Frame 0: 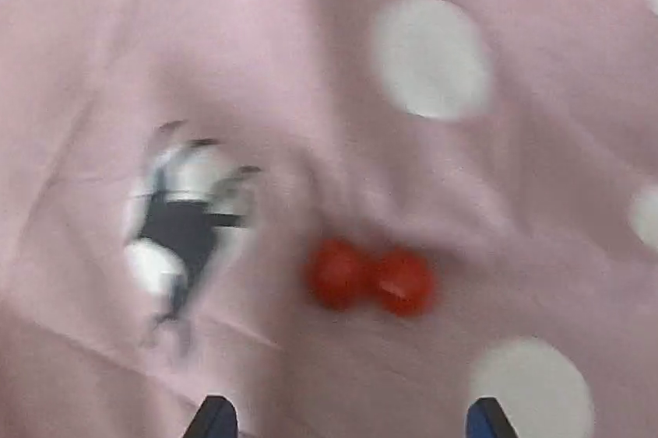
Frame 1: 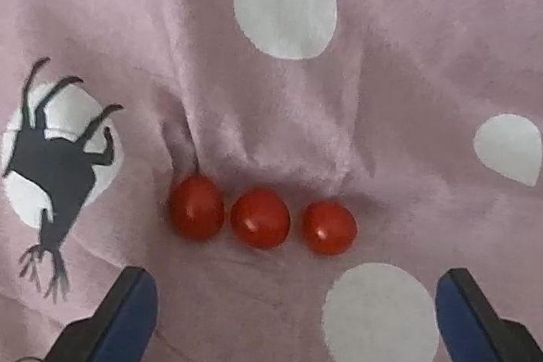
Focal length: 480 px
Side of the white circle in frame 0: right.
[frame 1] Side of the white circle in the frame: right.
